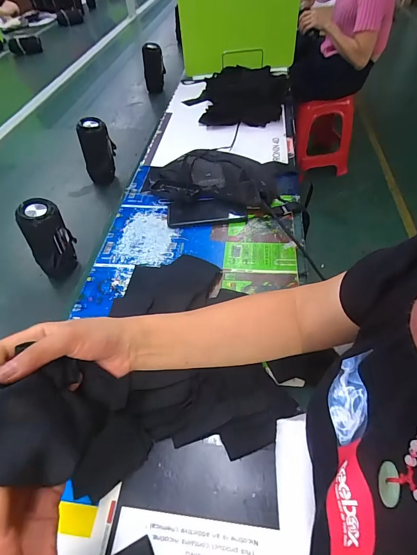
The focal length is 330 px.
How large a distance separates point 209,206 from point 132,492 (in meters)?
0.505

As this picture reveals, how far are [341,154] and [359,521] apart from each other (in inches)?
70.69

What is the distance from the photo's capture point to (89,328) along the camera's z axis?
31.0 cm

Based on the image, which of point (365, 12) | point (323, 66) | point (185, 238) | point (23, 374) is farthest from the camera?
point (323, 66)

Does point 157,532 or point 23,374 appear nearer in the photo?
point 23,374

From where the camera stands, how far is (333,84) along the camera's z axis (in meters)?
1.484

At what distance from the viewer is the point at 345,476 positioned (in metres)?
0.228

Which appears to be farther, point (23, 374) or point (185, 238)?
point (185, 238)

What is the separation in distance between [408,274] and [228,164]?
1.603ft

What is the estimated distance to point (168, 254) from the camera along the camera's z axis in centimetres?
62.1

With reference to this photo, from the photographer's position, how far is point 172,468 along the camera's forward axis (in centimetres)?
40.0

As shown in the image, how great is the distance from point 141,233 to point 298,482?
0.491 m

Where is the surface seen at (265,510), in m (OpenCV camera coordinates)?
(0.059, 0.244, 0.367)

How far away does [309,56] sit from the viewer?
1325 millimetres

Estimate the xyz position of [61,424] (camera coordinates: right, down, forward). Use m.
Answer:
(-0.116, 0.115, 0.266)

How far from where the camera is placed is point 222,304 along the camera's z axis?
401mm

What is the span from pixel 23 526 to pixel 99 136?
67.4 cm

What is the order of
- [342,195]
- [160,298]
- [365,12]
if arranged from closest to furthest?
1. [160,298]
2. [365,12]
3. [342,195]

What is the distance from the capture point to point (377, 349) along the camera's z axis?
25.0 centimetres

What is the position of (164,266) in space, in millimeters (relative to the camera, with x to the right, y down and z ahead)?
(-78, -20, 586)

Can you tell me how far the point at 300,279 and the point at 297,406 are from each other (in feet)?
0.682

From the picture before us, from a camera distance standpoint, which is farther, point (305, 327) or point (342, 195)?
point (342, 195)

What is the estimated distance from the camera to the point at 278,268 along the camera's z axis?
0.579 m
